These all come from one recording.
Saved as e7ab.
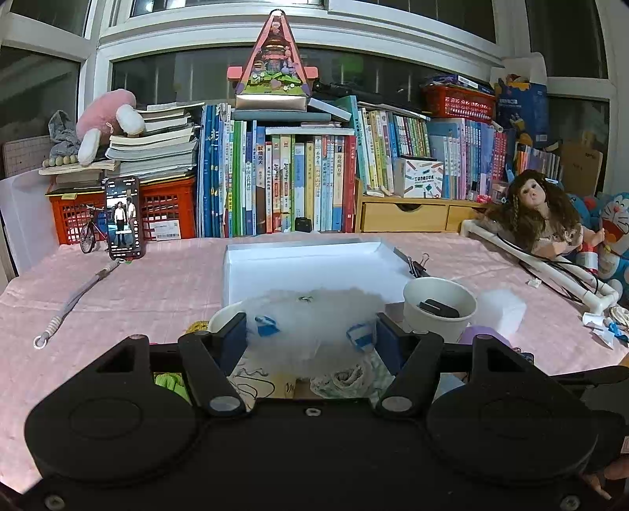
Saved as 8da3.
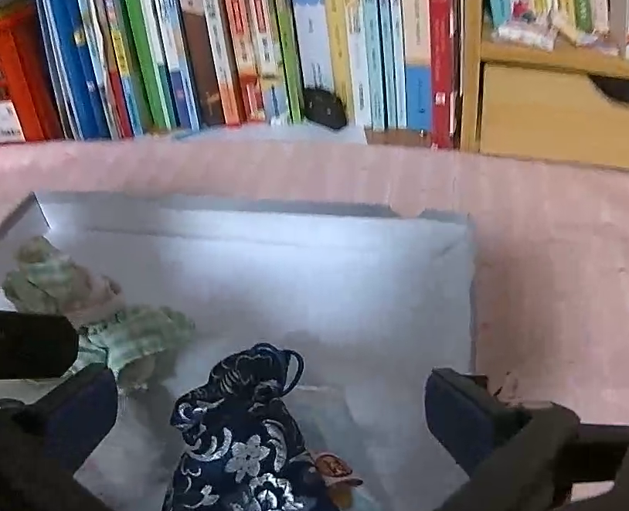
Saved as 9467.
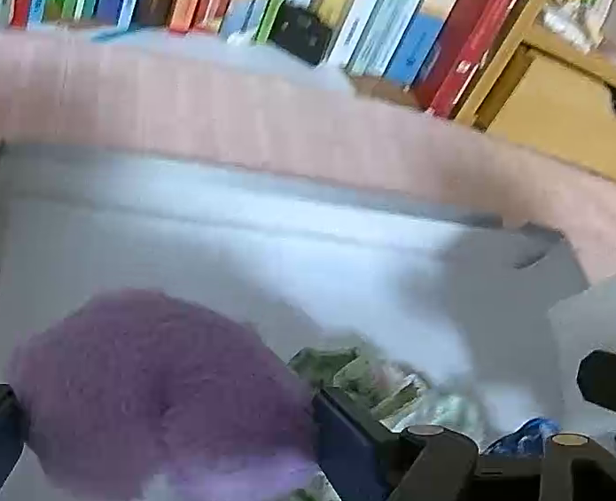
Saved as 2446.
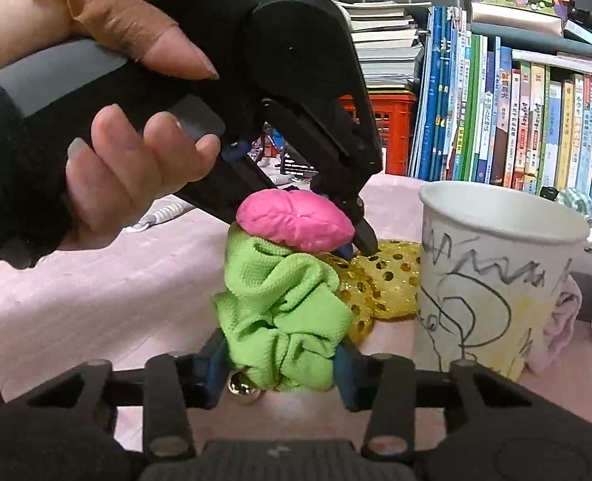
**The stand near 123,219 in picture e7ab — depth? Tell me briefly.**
Close to 49.9 centimetres.

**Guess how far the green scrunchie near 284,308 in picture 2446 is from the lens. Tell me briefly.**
12.6 centimetres.

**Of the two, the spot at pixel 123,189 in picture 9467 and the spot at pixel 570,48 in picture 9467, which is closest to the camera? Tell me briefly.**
The closer one is the spot at pixel 123,189 in picture 9467.

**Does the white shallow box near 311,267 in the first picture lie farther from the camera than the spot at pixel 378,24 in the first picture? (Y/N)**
N

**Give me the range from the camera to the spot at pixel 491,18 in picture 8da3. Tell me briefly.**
Close to 39.9 centimetres.

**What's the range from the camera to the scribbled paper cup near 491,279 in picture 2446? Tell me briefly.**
12.0 centimetres, roughly.

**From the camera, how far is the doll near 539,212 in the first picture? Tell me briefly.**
Looks like 50.8 centimetres.

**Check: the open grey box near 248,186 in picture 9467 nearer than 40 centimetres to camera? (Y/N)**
Y

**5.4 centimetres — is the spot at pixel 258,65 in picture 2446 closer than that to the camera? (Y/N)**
N

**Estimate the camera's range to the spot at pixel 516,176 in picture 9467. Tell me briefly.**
Somewhere near 44.7 centimetres.

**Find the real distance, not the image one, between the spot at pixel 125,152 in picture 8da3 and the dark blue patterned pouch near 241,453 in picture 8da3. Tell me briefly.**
Roughly 35.1 centimetres.

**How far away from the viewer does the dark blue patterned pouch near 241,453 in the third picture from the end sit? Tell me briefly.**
20.4 centimetres, roughly.

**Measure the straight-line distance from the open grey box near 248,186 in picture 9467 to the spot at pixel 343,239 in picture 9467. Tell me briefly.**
Best guess: 5.7 centimetres.

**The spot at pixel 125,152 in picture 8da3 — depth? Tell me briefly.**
Depth: 48.2 centimetres.

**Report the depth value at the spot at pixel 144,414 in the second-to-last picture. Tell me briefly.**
The depth is 12.5 centimetres.

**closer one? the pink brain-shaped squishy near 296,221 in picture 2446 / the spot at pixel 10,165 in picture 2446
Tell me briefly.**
Going with the spot at pixel 10,165 in picture 2446.

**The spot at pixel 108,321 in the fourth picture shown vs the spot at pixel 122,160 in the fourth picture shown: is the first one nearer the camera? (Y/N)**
N

